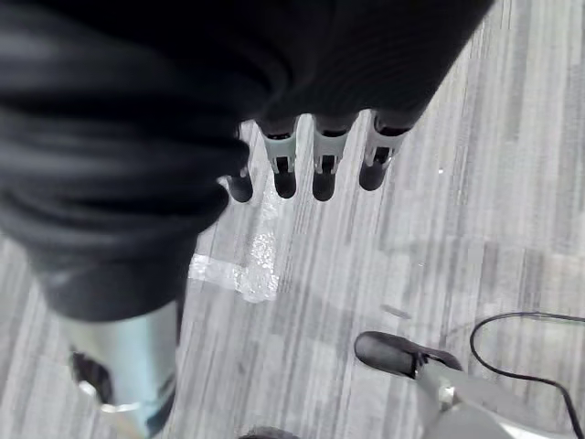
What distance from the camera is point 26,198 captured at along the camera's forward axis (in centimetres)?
6.8

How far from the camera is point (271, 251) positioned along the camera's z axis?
0.581 meters

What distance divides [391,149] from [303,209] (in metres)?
0.438

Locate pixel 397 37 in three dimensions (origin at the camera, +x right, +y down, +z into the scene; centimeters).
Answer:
(2.7, -4.4, 6.5)

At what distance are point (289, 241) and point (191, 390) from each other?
35.9cm

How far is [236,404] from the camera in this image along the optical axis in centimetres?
56.7

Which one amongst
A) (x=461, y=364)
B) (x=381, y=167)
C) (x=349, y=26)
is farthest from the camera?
(x=461, y=364)

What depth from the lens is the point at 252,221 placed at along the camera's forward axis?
1.946 ft

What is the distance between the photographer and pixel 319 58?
6.8 centimetres

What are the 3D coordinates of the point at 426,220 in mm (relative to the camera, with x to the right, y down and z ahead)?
(277, -23, 542)

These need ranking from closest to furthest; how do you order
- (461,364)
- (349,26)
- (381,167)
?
(349,26) → (381,167) → (461,364)

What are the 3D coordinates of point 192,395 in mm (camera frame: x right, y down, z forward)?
(-173, 327, 584)

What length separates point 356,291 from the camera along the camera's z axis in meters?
0.551

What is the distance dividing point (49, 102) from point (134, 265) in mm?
36

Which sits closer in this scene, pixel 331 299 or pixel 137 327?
pixel 137 327

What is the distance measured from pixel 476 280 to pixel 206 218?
0.589 metres

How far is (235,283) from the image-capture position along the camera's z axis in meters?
0.589

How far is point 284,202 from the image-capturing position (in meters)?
0.585

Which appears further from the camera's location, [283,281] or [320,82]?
[283,281]

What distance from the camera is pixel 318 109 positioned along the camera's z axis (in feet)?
0.304

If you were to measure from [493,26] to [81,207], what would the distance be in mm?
762

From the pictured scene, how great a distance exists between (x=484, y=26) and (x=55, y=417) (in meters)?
1.177

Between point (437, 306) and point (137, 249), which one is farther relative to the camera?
point (437, 306)
